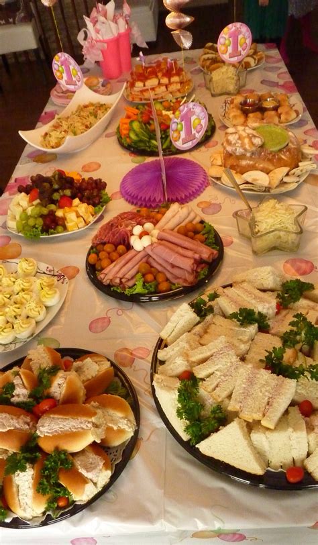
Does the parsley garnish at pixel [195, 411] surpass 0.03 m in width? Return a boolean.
True
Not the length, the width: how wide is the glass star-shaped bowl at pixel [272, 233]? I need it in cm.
The glass star-shaped bowl at pixel [272, 233]: about 16 cm.
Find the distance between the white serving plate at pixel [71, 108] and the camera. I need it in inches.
Approximately 87 in.
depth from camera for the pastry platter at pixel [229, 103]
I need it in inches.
81 in.
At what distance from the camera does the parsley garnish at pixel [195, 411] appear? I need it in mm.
Estimated at 1199 mm.
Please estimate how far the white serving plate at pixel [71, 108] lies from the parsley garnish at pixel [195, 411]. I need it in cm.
Around 134 cm, point to point.
